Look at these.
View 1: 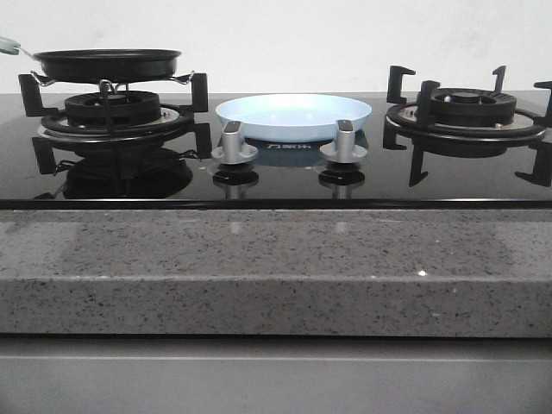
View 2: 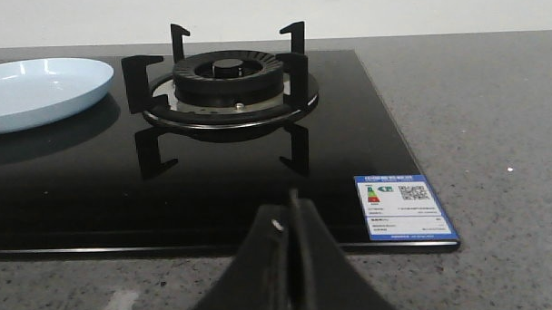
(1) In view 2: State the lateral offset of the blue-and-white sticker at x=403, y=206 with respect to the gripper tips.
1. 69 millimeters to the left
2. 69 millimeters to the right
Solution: 2
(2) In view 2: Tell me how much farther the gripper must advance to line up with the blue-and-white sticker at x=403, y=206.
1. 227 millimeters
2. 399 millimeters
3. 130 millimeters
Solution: 3
